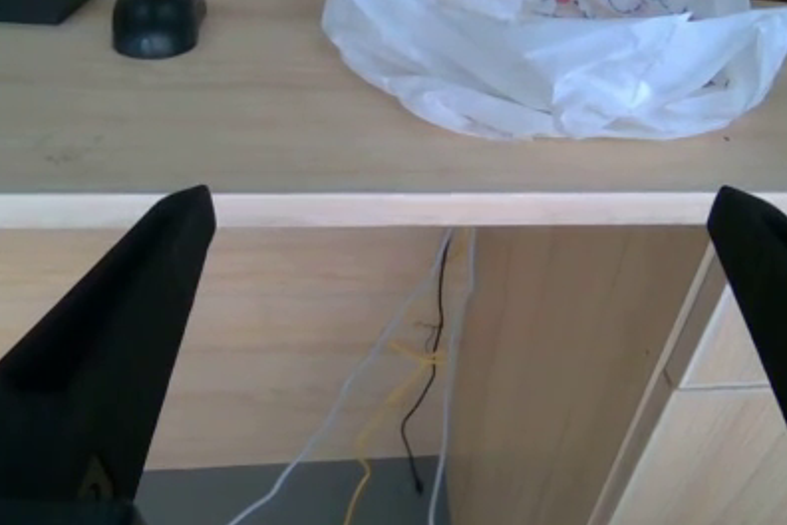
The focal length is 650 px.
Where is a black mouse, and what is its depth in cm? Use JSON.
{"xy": [161, 8], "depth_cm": 40.3}
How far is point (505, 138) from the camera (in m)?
0.34
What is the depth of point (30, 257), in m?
0.88
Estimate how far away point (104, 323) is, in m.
0.09
